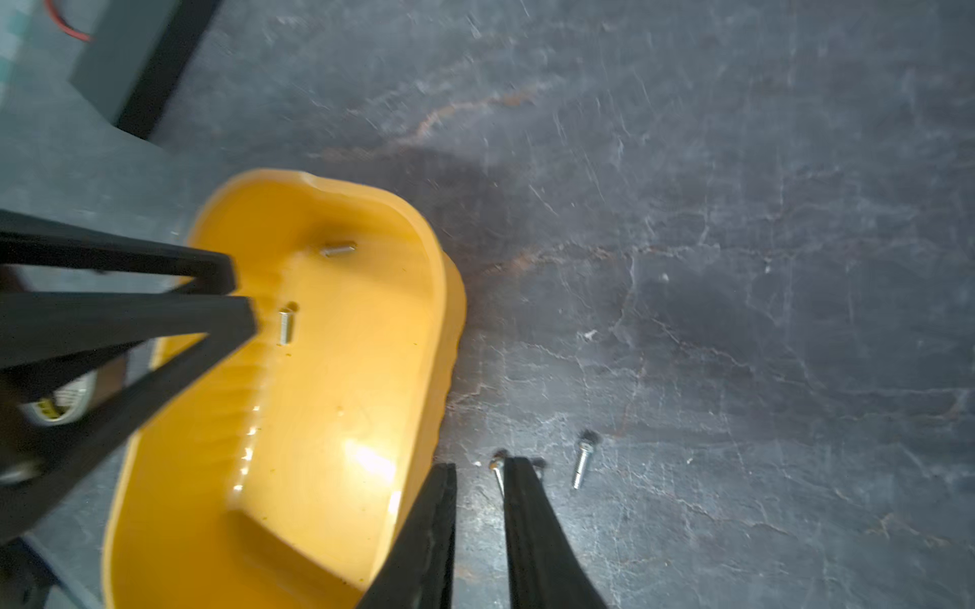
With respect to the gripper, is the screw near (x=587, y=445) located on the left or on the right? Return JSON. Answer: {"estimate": "right"}
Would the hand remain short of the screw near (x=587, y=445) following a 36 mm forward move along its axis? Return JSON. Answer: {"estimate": true}
